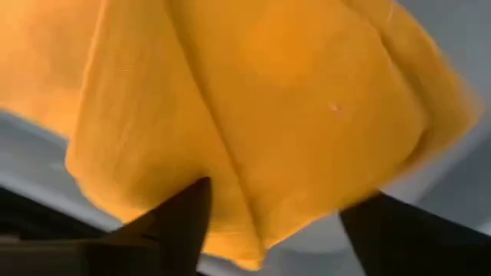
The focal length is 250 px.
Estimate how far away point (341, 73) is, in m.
0.091
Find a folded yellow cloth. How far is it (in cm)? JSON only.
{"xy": [253, 115], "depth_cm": 10.4}
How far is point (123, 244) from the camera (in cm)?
4.7
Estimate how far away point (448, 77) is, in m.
0.092
